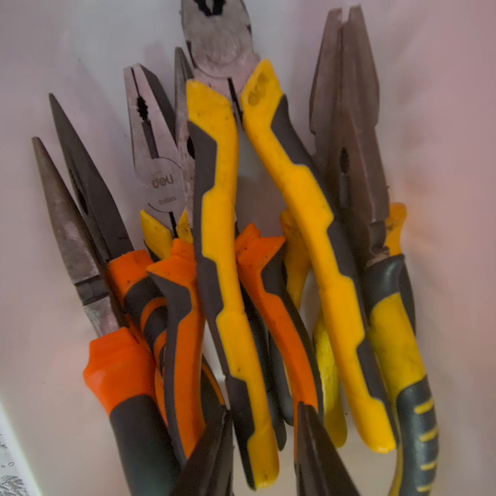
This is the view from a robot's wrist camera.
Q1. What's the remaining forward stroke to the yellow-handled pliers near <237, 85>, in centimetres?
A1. About 4.5 centimeters.

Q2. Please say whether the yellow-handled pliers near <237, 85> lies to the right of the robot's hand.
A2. No.

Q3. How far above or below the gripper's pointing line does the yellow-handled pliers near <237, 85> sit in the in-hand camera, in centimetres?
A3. Up: 9.4 centimeters.

